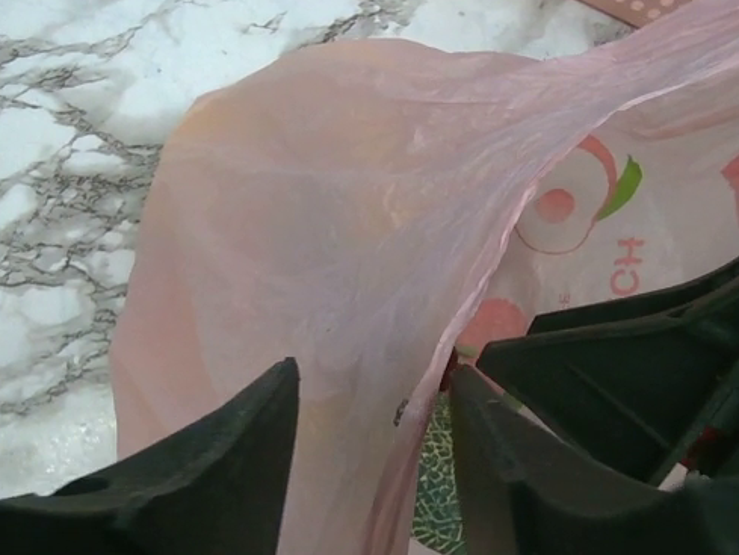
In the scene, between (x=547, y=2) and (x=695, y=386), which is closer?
(x=695, y=386)

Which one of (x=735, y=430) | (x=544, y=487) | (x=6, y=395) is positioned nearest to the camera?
(x=544, y=487)

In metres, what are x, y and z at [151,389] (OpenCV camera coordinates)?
(-0.124, 0.064, 0.340)

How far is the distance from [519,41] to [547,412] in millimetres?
333

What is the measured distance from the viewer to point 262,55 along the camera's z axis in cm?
41.2

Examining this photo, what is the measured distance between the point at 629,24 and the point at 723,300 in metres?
0.377

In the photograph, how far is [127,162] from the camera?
38.1cm

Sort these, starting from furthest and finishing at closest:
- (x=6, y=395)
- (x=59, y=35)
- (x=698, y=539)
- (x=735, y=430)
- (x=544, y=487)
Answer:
(x=59, y=35) → (x=6, y=395) → (x=735, y=430) → (x=544, y=487) → (x=698, y=539)

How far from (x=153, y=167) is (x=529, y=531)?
1.207 ft

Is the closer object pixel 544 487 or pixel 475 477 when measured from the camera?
pixel 544 487

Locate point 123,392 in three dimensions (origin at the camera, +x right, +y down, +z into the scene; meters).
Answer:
(-0.143, 0.067, 0.348)

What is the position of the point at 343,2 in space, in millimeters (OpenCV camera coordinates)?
(-18, -196, 432)

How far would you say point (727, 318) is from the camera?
0.572 feet

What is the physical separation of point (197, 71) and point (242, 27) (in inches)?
1.79

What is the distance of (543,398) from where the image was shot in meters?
0.217

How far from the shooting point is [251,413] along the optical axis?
10.8 centimetres

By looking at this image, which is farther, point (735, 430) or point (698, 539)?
point (735, 430)

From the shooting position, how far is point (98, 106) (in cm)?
38.5

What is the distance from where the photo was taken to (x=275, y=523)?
0.406 feet

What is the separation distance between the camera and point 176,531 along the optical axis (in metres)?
0.070

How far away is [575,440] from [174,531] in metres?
0.174

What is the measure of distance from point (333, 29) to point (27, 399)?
1.013 feet

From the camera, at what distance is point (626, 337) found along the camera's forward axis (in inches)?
7.74
